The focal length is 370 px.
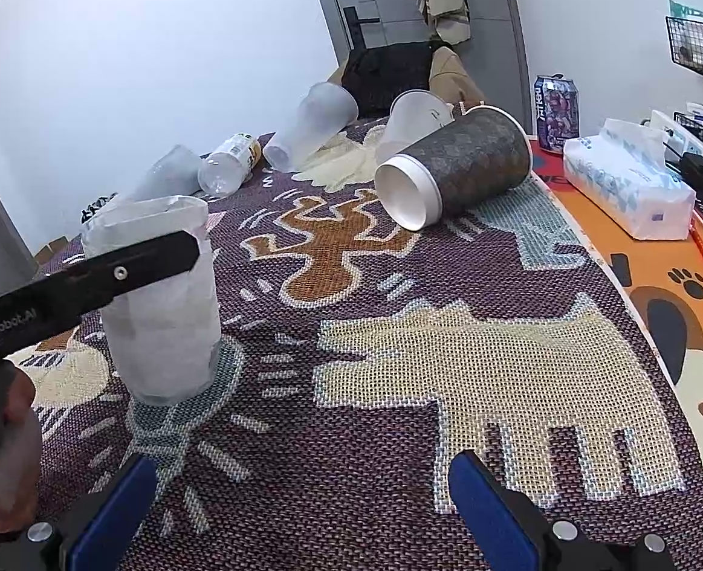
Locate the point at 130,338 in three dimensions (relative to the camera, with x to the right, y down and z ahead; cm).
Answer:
(-10.3, 2.2, 15.0)

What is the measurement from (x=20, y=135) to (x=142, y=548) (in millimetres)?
2775

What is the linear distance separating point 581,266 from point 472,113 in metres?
0.172

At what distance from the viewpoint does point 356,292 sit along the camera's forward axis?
0.248 meters

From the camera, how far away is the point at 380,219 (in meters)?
0.331

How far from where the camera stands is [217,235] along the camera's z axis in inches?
14.76

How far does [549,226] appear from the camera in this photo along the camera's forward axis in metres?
0.278

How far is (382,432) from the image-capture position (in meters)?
0.158

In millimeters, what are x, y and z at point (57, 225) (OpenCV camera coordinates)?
(-2054, -539, 2031)

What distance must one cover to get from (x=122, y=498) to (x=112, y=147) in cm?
229.8

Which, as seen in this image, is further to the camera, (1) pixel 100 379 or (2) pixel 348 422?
(1) pixel 100 379

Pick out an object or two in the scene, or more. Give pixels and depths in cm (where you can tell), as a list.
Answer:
- can [555, 109]: 40.8 cm
- tissue pack [627, 188]

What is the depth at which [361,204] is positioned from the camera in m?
0.365

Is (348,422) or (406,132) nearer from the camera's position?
(348,422)

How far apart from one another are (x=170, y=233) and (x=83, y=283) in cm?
4.5

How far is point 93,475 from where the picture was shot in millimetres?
154

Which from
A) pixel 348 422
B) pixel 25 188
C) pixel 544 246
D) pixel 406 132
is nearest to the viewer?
pixel 348 422

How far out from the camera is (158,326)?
153 millimetres
